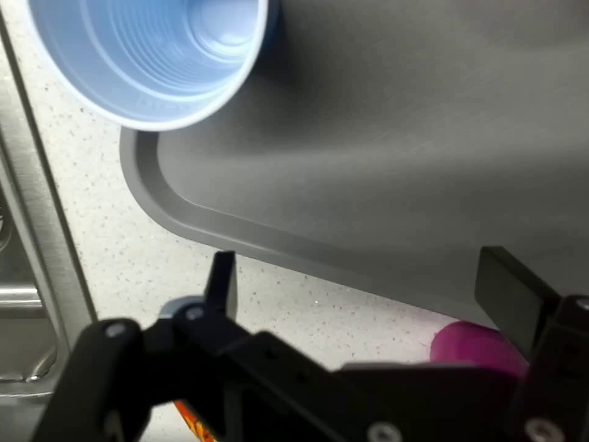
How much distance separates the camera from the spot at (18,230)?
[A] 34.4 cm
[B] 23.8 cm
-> [A] 34.4 cm
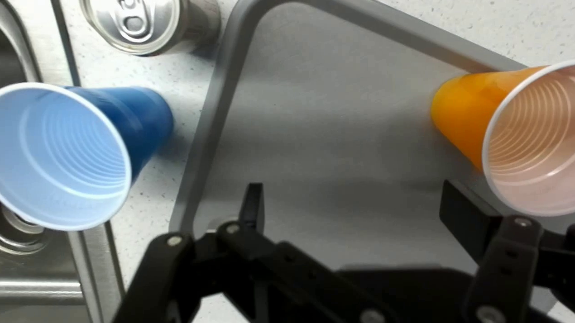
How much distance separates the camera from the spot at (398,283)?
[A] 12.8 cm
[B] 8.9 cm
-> [B] 8.9 cm
